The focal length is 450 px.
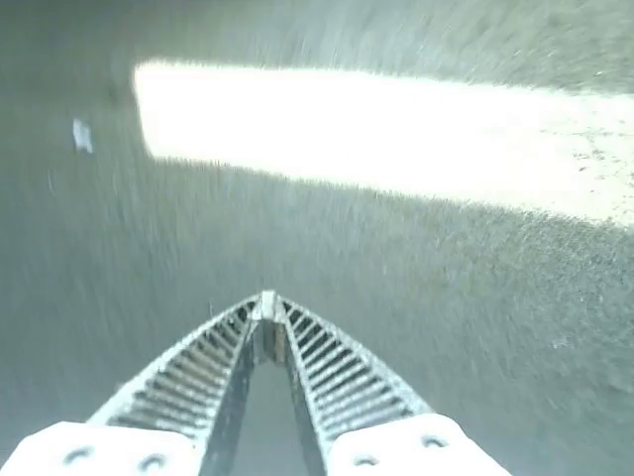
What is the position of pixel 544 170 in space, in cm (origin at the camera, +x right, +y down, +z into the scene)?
(10.8, -2.8, 20.5)

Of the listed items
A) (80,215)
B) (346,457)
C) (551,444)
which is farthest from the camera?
(80,215)

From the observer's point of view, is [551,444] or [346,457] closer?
[346,457]

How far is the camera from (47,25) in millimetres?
302

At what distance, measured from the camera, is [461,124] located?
0.218 meters

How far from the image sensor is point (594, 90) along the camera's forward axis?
210 mm

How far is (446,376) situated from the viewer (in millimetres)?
192

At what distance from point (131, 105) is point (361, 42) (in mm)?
138

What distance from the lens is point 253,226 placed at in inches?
8.89

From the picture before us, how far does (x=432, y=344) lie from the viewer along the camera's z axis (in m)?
0.197

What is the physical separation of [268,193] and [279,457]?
120 millimetres

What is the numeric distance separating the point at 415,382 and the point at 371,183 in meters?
0.093

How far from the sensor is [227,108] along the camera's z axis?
0.816 feet

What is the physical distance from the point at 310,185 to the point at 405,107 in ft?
0.202

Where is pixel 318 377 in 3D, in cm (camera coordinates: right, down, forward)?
(0.3, 2.9, 9.1)

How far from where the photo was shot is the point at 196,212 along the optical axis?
235mm

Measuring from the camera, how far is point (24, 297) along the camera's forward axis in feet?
0.795

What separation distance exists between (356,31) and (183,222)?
13.6 centimetres

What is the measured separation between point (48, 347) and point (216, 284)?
93 mm

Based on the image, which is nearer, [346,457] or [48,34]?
[346,457]

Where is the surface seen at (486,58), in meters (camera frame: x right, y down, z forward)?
(0.090, -0.086, 0.224)

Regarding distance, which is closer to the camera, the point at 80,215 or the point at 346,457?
the point at 346,457

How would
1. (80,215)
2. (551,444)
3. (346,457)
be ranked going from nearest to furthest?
(346,457) < (551,444) < (80,215)
